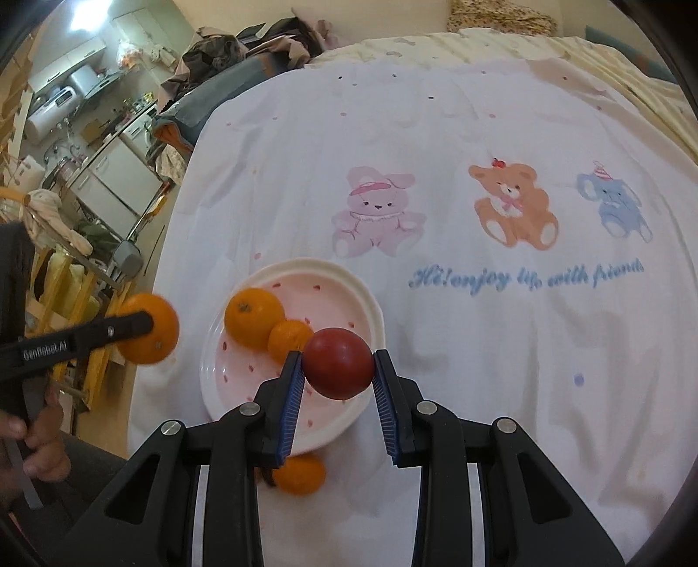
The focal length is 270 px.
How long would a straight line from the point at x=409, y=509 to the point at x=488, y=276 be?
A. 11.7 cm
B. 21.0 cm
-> B.
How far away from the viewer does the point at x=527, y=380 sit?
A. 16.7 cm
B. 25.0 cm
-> A.
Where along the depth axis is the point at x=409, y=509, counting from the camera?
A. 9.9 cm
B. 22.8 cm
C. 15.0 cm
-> C.
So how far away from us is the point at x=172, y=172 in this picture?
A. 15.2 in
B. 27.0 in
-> B.
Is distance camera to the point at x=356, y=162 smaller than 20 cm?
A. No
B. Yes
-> A.
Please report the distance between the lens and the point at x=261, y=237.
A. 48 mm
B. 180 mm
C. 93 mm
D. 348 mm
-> D.
